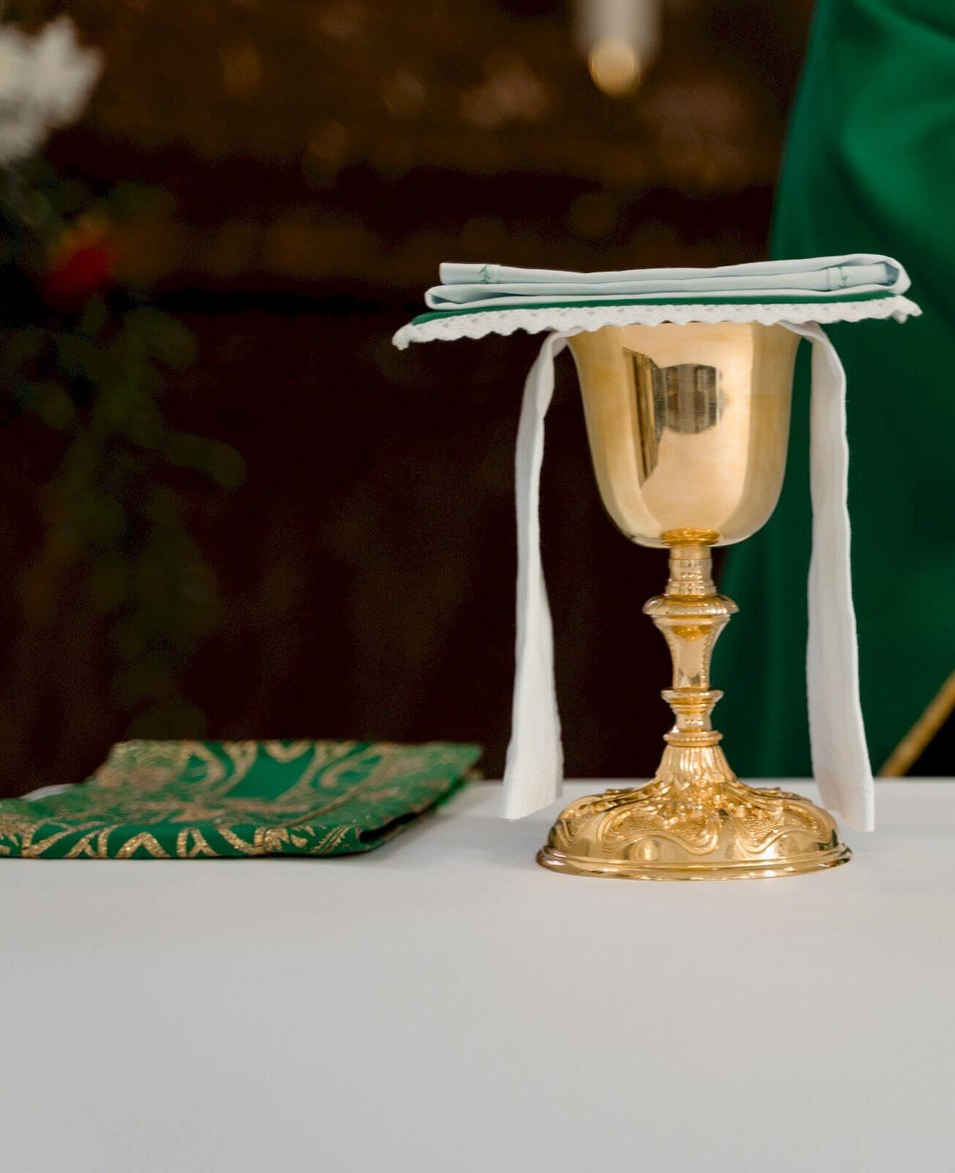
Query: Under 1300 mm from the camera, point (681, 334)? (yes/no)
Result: Yes.
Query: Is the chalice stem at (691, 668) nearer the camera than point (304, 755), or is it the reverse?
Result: The chalice stem at (691, 668).
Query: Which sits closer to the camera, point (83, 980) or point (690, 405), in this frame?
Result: Point (83, 980).
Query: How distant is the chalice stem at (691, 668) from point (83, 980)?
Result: 286 mm.
